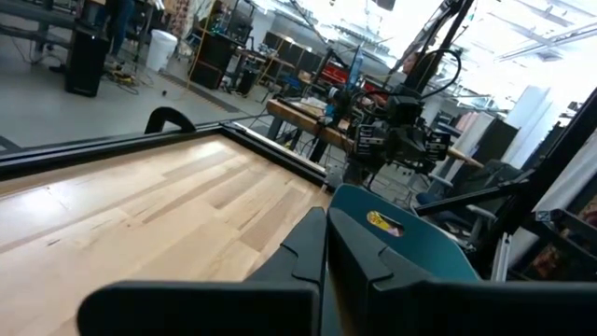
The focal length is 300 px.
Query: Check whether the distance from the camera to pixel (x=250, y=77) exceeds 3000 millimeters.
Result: yes
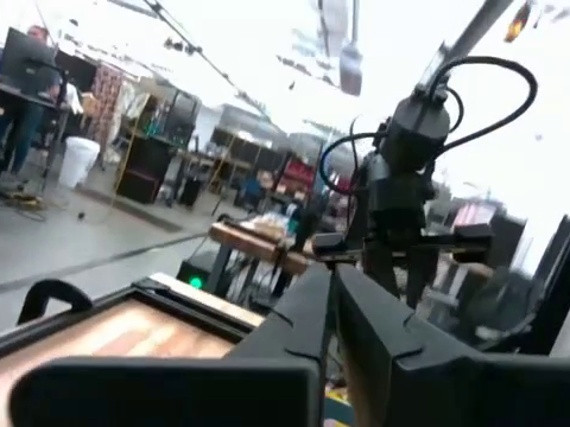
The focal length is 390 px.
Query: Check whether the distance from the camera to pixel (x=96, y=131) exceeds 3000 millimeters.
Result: yes
